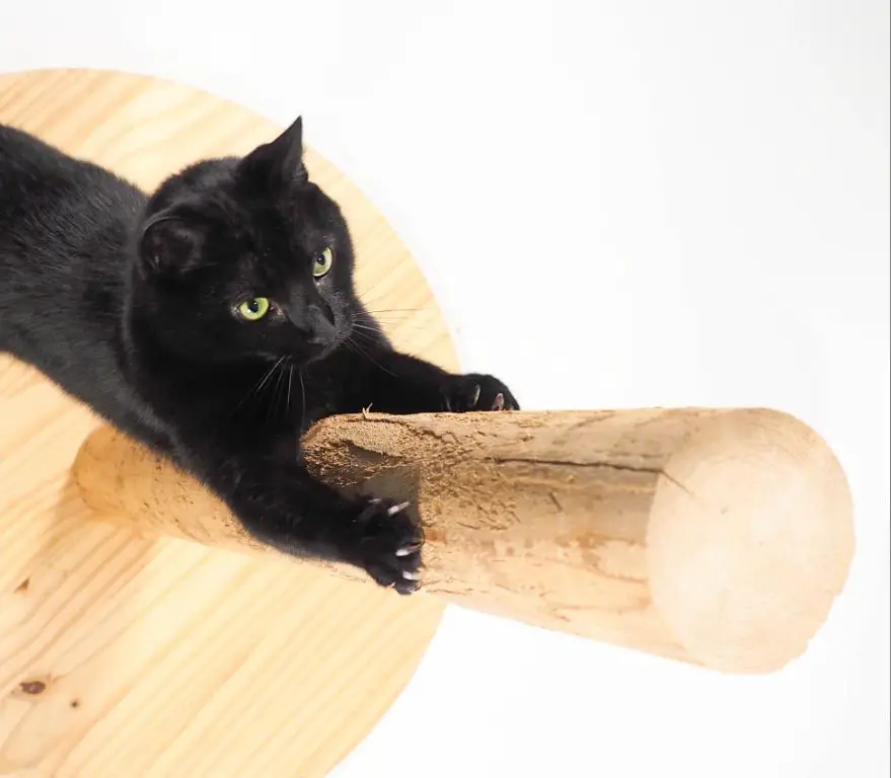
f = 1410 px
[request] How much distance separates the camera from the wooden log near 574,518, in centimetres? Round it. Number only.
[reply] 62
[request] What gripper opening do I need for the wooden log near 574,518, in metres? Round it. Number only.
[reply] 0.09
